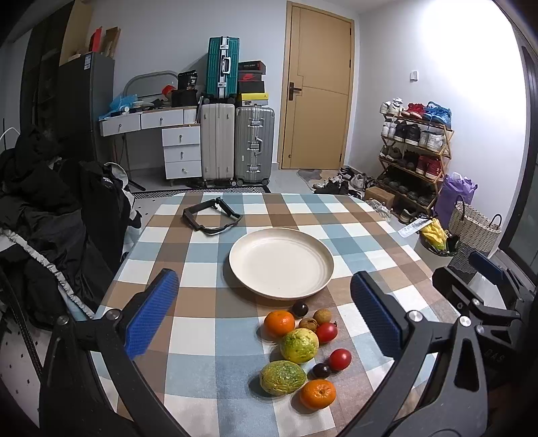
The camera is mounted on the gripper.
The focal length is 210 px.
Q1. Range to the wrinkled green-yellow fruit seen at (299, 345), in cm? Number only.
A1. 20.2

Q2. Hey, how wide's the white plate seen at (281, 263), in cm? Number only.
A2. 19.4

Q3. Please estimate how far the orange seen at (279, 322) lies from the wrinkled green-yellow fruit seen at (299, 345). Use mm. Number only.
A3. 47

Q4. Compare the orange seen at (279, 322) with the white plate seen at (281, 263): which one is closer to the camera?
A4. orange

